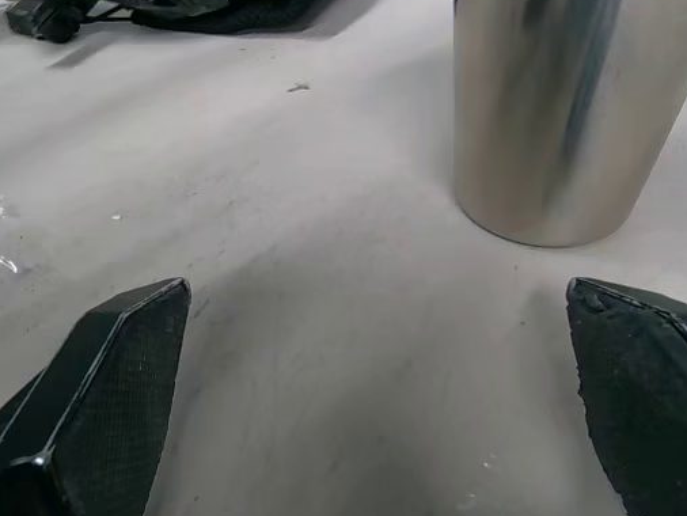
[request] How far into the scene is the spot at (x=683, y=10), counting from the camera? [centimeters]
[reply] 9.2 centimetres
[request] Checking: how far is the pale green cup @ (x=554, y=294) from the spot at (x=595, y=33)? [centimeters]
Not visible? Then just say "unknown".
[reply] unknown
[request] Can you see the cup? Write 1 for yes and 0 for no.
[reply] 1
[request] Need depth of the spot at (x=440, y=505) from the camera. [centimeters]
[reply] 9.0 centimetres
